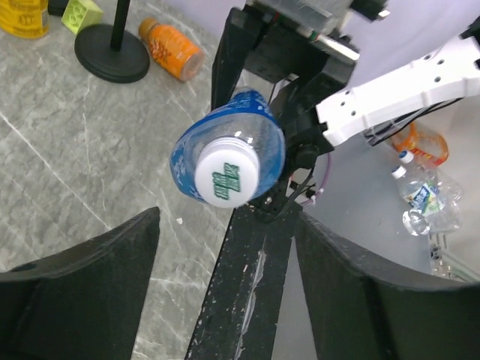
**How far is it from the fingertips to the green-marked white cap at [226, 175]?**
2.7cm

